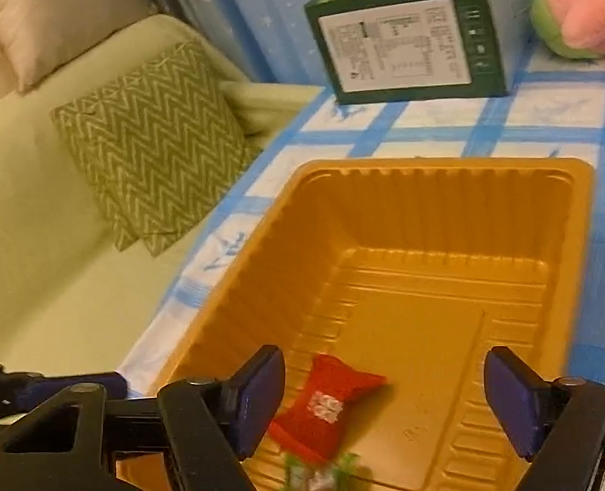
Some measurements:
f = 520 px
In camera coordinates, the point at (x=250, y=56) has a depth of 55 inches.
Ranking the point at (x=428, y=300) and the point at (x=127, y=202) by depth, the farther comes out as the point at (x=127, y=202).
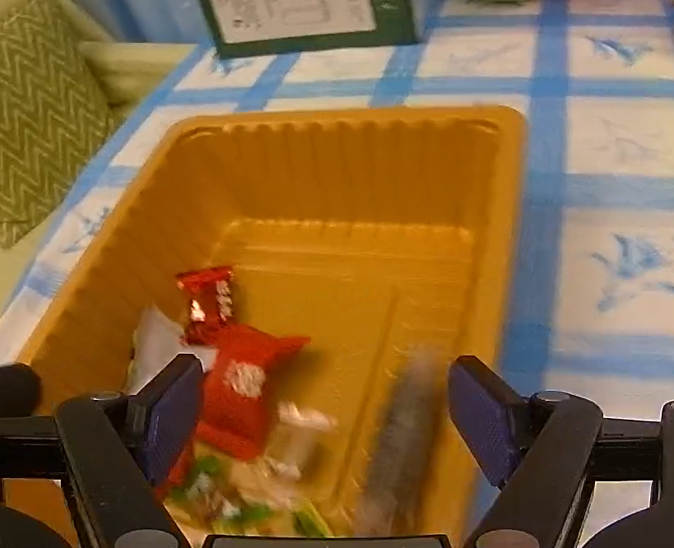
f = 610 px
In camera coordinates, the point at (x=20, y=2) has a depth of 43 inches.
Ranking the point at (x=378, y=115) and the point at (x=39, y=201) by depth, the farther comes out as the point at (x=39, y=201).
